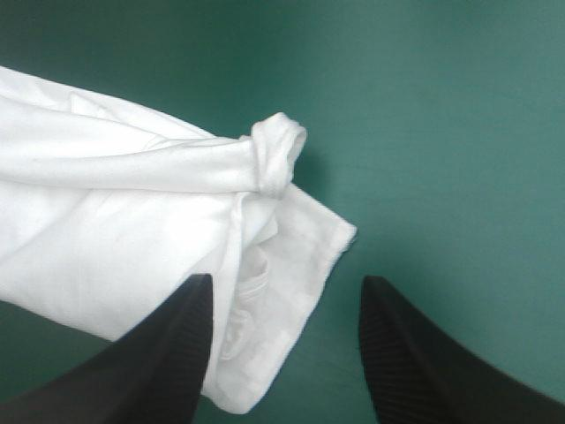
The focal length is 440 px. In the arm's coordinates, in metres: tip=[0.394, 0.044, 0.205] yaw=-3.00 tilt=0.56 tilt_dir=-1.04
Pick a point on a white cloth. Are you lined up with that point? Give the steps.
White cloth: pixel (126, 200)
Spot straight below the gripper: (334, 283)
Error right in the image ≈ -0.131 m
Error up in the image ≈ 0.047 m
Image right, in the arm's axes = (cos(yaw), sin(yaw)) = (cos(-3.00), sin(-3.00)) = (-0.990, -0.141)
Image up, in the arm's axes = (-sin(yaw), cos(yaw)) = (0.141, -0.990)
Move = error right × image right + error up × image up = -0.131 × (-0.990, -0.141) + 0.047 × (0.141, -0.990) = (0.136, -0.028) m
Goal = tip + move = (0.394, 0.044) + (0.136, -0.028) = (0.530, 0.016) m
Length of the move = √(0.136² + (-0.028)²) = 0.139 m
Lined up (within 0.02 m)? 0.139 ≥ 0.02, so no
